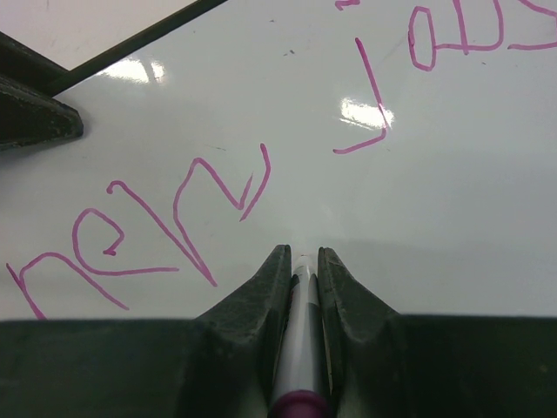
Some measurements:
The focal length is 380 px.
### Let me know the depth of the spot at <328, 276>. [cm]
~10.7 centimetres

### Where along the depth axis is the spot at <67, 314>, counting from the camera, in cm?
~19.3 centimetres

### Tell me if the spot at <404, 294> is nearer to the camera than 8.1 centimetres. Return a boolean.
false

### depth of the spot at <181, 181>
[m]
~0.180 metres

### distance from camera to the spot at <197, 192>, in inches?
~7.1 inches

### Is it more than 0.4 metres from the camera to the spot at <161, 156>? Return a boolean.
false

